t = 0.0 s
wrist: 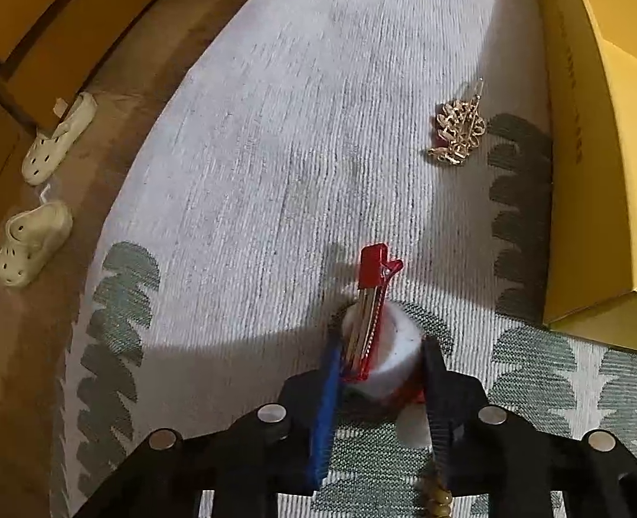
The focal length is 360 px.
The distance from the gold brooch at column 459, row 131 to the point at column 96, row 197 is 719 mm.
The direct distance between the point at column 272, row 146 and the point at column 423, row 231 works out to 74 mm.
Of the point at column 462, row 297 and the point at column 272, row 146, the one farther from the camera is the point at column 272, row 146.
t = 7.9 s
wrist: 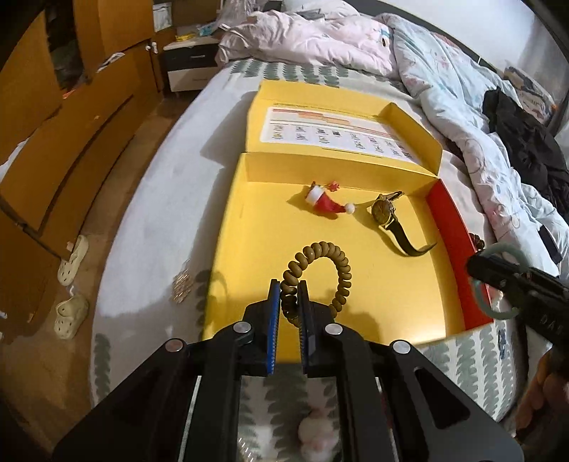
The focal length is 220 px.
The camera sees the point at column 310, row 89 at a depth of 427 mm.
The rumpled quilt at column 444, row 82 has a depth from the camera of 630 mm.
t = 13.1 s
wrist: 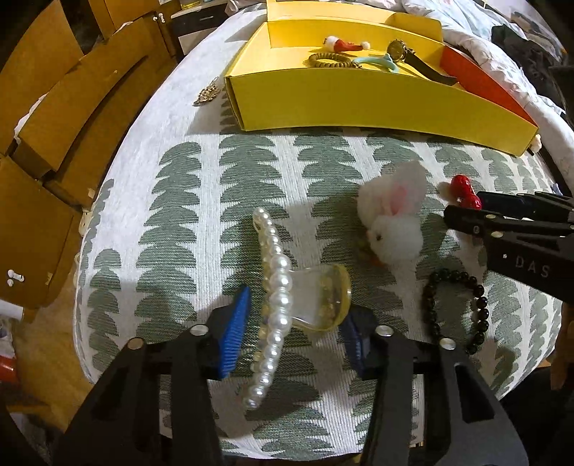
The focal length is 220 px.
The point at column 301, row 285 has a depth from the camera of 102 mm.
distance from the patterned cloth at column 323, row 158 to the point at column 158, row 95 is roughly 279 mm
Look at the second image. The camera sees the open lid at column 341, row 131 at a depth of 357 mm.
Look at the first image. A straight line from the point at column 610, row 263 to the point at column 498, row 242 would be 52 mm long.
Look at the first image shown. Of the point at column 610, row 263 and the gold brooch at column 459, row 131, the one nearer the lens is the point at column 610, row 263.
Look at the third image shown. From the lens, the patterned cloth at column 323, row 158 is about 166 mm away.
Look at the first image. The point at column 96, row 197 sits 638 mm from the camera.
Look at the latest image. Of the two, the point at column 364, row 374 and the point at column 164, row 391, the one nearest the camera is the point at column 364, row 374.
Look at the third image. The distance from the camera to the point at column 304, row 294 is 100 mm.
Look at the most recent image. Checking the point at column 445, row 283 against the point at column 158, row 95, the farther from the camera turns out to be the point at column 158, row 95.
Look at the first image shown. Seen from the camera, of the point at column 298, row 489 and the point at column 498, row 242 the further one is the point at column 498, row 242.
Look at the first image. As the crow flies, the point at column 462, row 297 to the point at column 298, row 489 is 90 mm.
